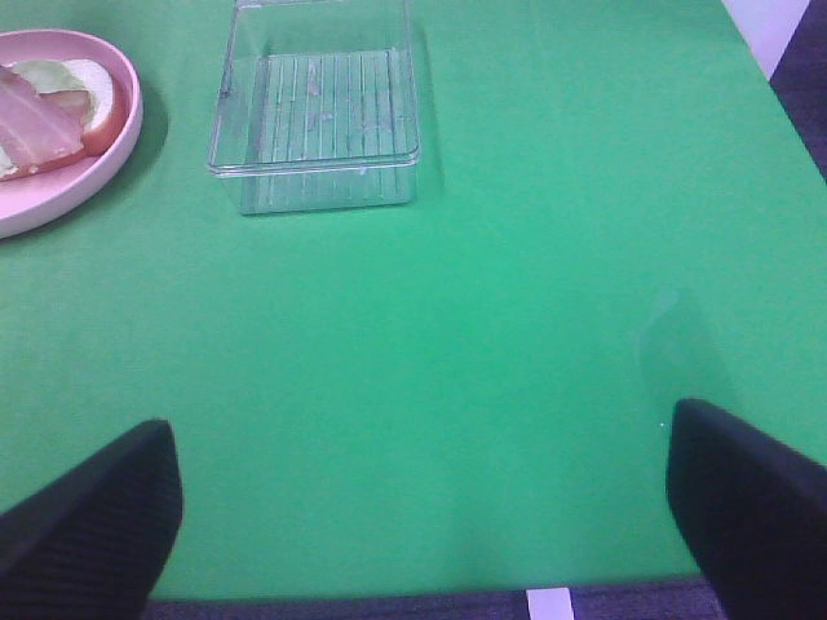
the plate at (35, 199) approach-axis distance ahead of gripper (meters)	0.33
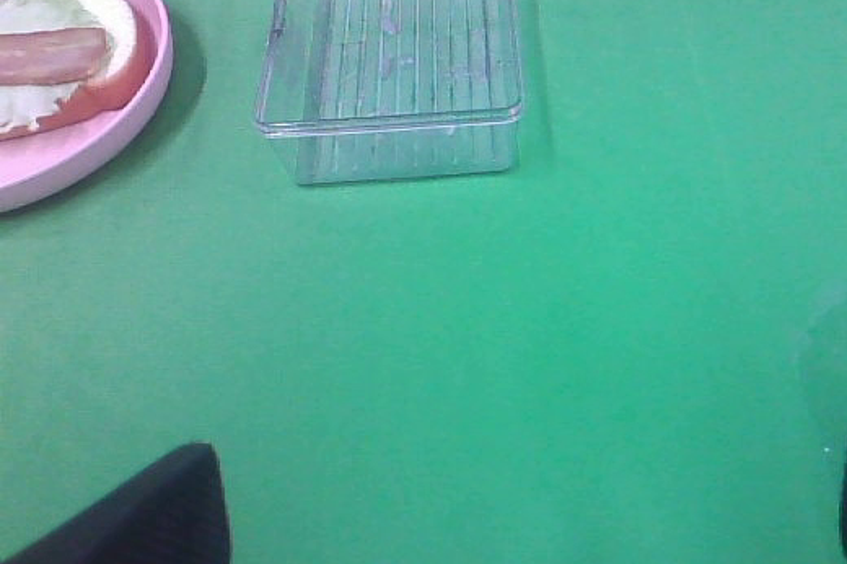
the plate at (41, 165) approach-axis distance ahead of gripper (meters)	0.33
